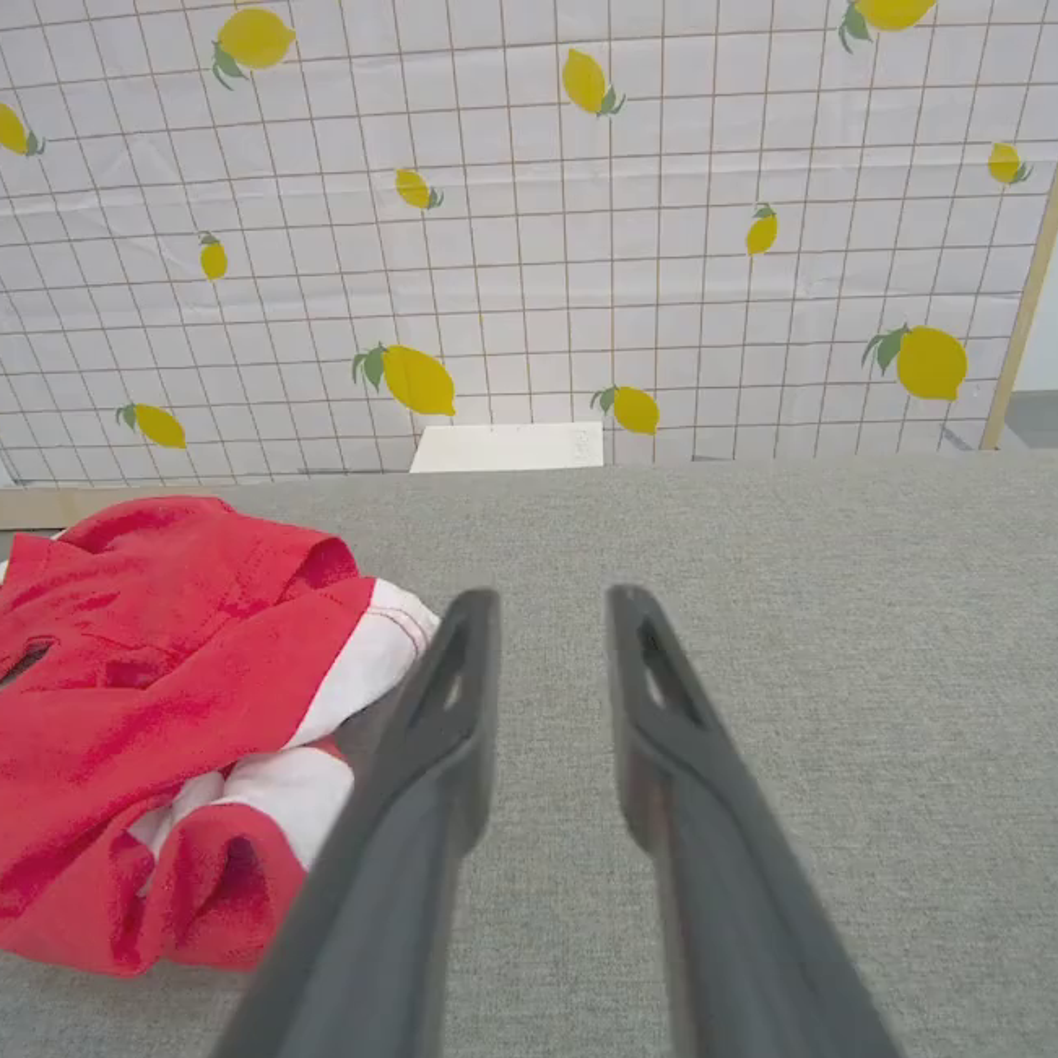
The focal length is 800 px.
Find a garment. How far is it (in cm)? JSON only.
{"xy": [151, 774], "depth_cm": 23.4}
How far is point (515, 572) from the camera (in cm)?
38.3
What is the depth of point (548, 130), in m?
0.801
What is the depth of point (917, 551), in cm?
37.0
